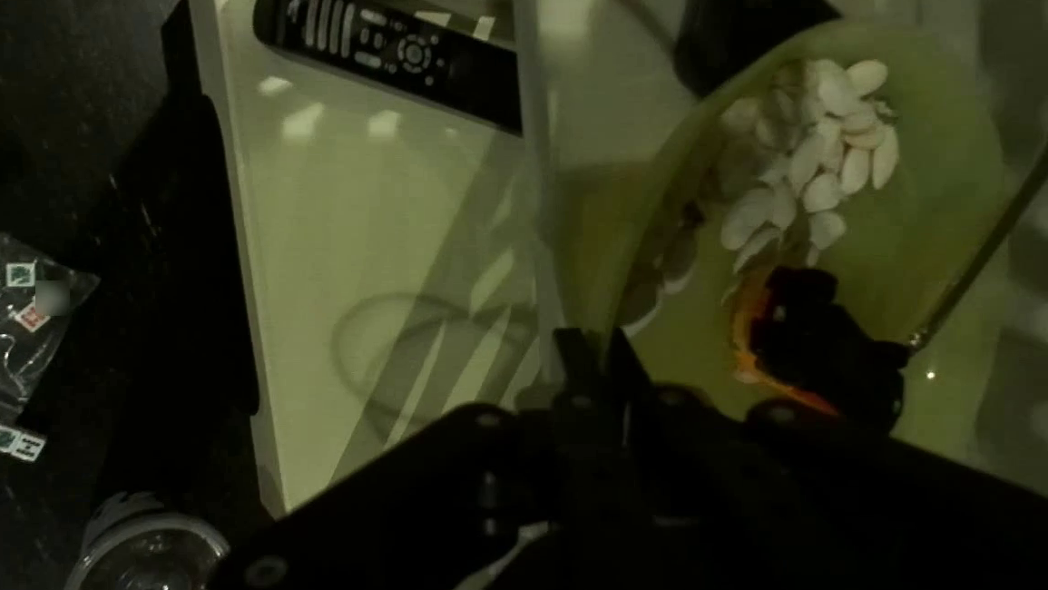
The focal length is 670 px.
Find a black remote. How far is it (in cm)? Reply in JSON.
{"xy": [319, 22], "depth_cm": 46.7}
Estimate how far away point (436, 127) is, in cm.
55.0
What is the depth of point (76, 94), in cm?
49.3
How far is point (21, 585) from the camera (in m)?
0.494
